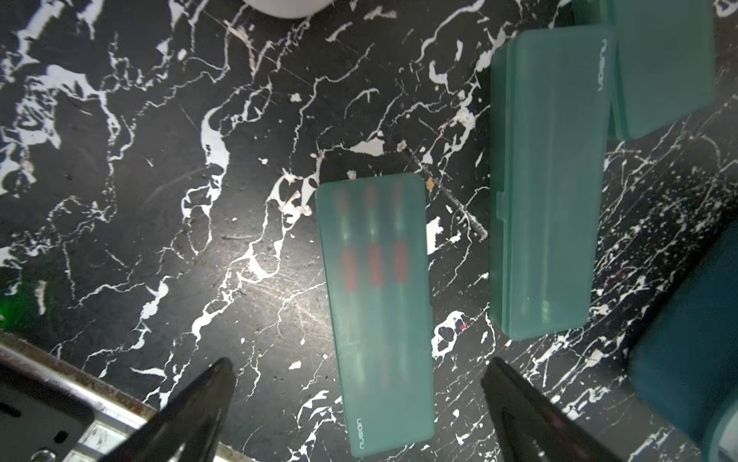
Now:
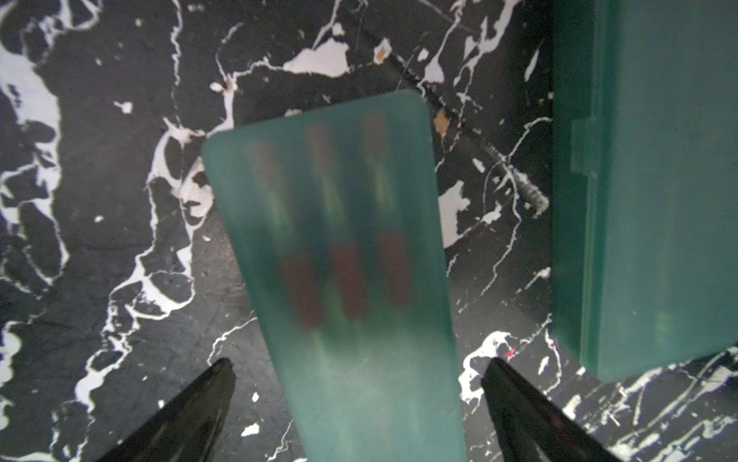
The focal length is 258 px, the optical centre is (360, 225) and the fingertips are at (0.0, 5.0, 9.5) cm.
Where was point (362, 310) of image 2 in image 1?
[383, 280]
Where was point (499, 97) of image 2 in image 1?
[461, 174]
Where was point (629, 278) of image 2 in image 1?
[524, 279]
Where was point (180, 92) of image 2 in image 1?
[294, 156]
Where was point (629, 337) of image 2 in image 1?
[526, 313]
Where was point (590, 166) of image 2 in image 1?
[504, 216]
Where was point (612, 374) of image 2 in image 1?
[518, 335]
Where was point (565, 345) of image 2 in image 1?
[495, 321]
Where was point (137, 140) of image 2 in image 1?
[266, 178]
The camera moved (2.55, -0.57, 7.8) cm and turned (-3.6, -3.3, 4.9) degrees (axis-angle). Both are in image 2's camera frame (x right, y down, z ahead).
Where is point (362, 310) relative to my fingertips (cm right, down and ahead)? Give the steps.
In image 1: (383, 280)
Lens distortion: small
Corrected for the turn = (383, 280) rotated by (3.6, 3.3, -4.9) degrees = (402, 261)
Shift in y = 261 - 310 = -49 px
Pixels from centre = 261 - 225 = 36 px
Depth = (focal length · move down - pixels from centre · move ahead) / shift = (258 · (-0.57) - 36 · 7.8) / (-49) = (-147.06 - 280.8) / (-49) = -427.86 / (-49) = 8.7 cm
Right of the camera ≈ 0.1 cm
Down from the camera ≈ 2.7 cm
From the fingertips = (right, down, depth) - fingertips = (0.1, 2.7, 8.7) - (0.0, 5.0, 9.5) = (0.1, -2.3, -0.8) cm
Between the fingers? no
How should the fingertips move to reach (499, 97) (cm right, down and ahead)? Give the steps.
In image 1: (461, 174)
Lens distortion: small
Corrected for the turn = (461, 174) rotated by (3.6, 3.3, -4.9) degrees = (475, 146)
Shift in y = 146 - 97 = 49 px
Pixels from centre = 146 - 225 = -79 px
Depth = (focal length · move down - pixels from centre · move ahead) / shift = (258 · (-0.57) - (-79) · 7.8) / 49 = (-147.06 - (-616.2)) / 49 = 469.14 / 49 = 9.6 cm
Right of the camera ≈ 5.2 cm
Down from the camera ≈ -4.5 cm
From the fingertips = (right, down, depth) - fingertips = (5.2, -4.5, 9.6) - (0.0, 5.0, 9.5) = (5.2, -9.5, 0.1) cm
Between the fingers? no
